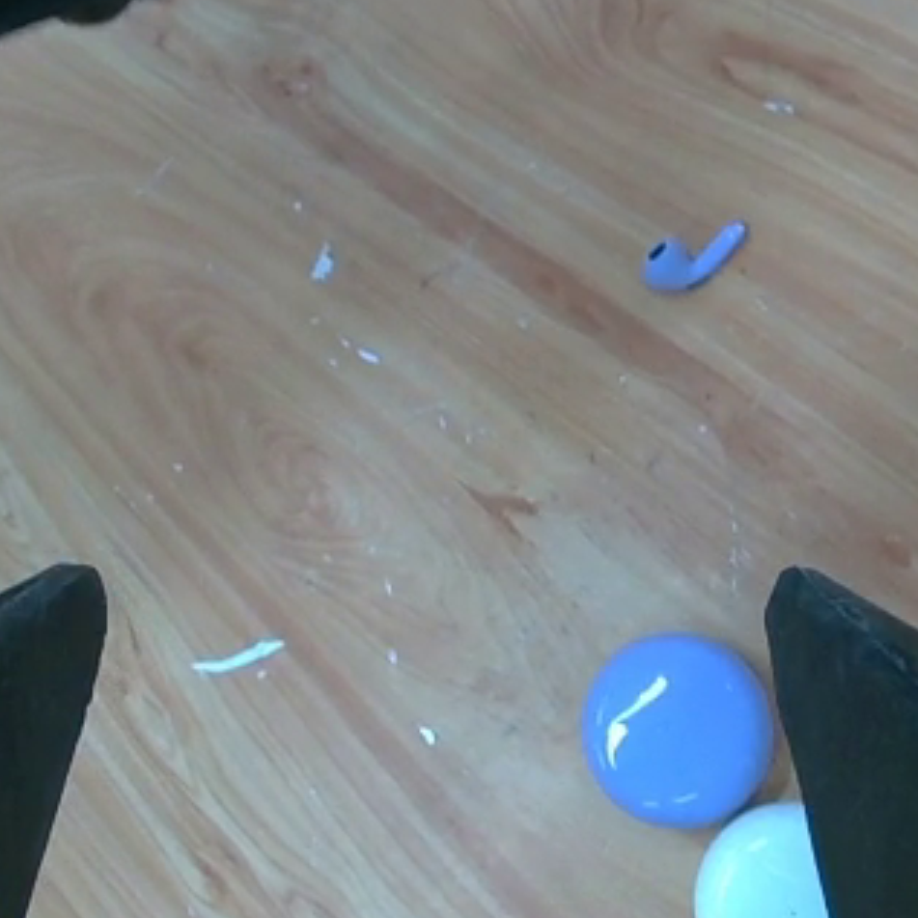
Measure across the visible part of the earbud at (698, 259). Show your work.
Real span: about 2.8 cm
Edge pixels: (645, 273), (734, 250)
Span in the image = sqrt((734 - 645)^2 + (273 - 250)^2) = 92 px
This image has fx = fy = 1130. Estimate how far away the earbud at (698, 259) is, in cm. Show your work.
Depth = focal length * real span / span in the image = 1130 * 2.8 / 92 = 34.4 cm
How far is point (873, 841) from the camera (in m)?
0.113
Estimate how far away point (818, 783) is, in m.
0.129
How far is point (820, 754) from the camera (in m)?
0.128
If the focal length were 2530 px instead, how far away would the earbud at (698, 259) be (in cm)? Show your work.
Depth = focal length * real span / span in the image = 2530 * 2.8 / 92 = 77.0 cm
